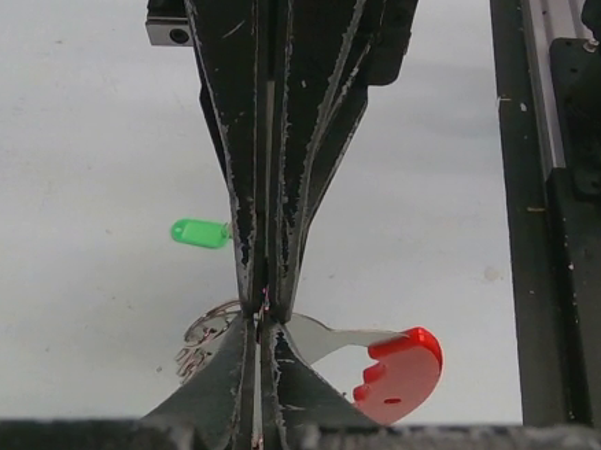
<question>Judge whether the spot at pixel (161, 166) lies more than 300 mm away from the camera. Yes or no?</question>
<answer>Yes.</answer>
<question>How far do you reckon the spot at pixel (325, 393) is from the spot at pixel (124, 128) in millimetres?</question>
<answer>469</answer>
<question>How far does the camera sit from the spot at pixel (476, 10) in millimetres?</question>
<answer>608</answer>
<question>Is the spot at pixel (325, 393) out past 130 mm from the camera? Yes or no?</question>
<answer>No.</answer>
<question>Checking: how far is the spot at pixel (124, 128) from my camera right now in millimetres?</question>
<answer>509</answer>
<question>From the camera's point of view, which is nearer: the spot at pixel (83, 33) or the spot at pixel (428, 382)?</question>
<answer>spot at pixel (428, 382)</answer>
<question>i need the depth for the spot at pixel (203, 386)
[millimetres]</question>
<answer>92</answer>
